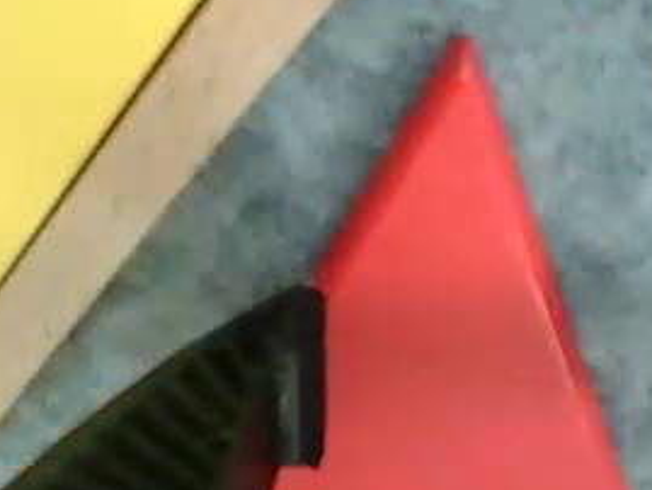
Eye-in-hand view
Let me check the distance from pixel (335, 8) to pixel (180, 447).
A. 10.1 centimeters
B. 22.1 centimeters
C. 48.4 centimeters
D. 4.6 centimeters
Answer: D.
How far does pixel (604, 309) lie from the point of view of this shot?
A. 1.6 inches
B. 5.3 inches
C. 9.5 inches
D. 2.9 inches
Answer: B.
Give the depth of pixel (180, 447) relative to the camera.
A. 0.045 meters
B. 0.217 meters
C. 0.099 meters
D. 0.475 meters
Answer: C.
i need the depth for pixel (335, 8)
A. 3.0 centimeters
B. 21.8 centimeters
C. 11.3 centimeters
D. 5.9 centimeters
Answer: C.
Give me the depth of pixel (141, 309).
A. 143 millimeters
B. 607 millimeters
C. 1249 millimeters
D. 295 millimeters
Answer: A.
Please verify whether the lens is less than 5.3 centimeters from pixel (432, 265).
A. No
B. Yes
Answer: A.
